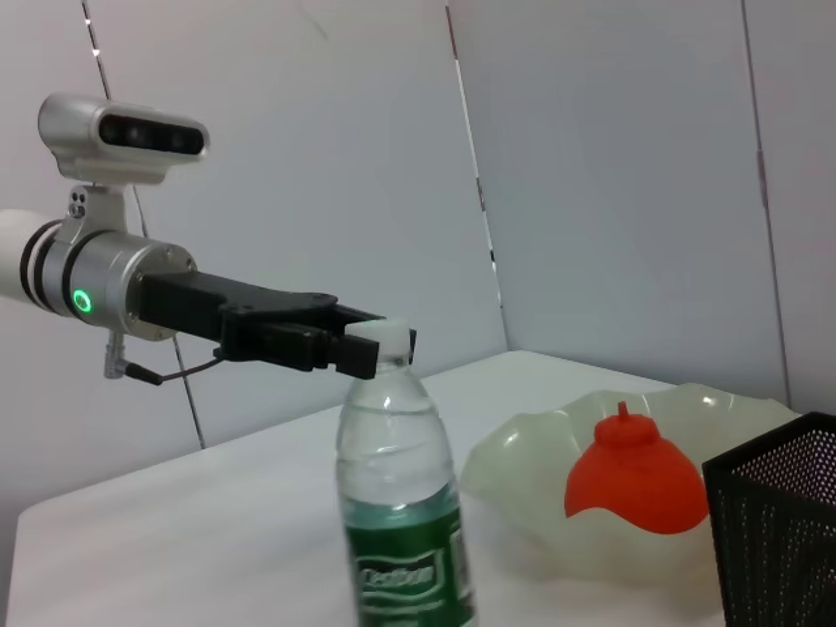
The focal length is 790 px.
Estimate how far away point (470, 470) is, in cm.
52.6
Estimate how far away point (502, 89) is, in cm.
90.2
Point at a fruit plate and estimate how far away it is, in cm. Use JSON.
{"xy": [517, 469], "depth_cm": 56.1}
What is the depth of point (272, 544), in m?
0.596
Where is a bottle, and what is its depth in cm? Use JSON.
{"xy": [396, 480], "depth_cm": 42.2}
